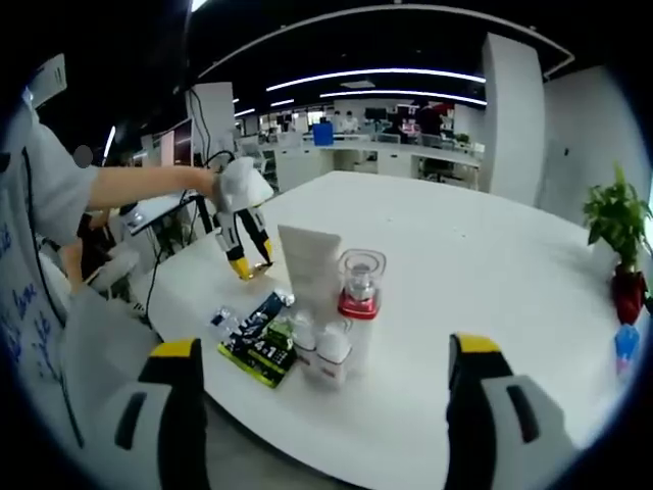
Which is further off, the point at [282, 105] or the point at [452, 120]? point at [282, 105]
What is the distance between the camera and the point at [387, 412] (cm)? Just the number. 18
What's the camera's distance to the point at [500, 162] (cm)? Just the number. 173
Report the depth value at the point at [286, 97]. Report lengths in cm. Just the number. 492
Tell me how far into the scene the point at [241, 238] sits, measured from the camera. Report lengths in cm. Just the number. 57
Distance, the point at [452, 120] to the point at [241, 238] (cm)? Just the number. 523
